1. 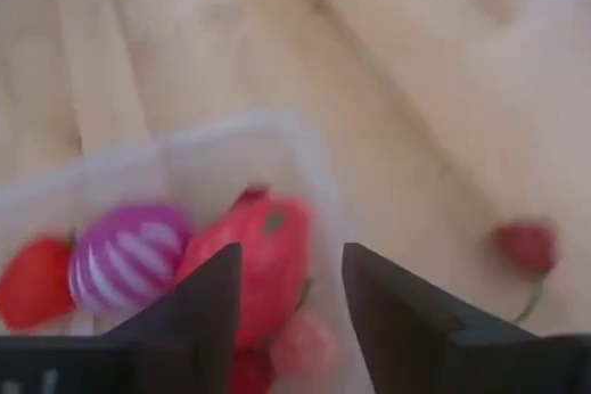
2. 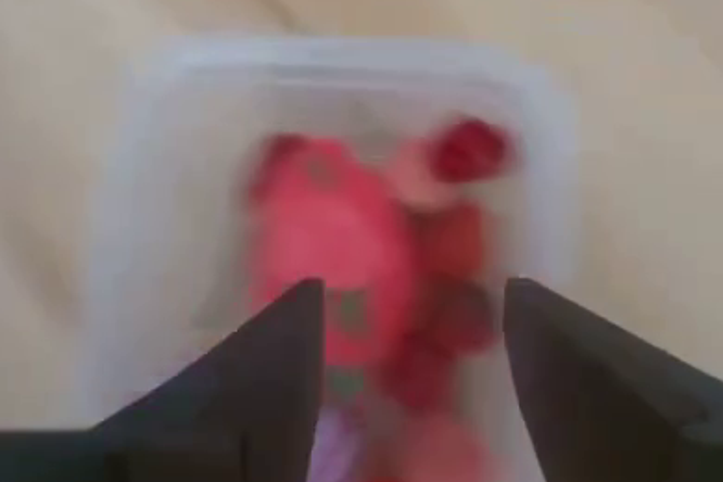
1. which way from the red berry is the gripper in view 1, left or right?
Right.
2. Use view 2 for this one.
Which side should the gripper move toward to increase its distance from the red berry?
Left.
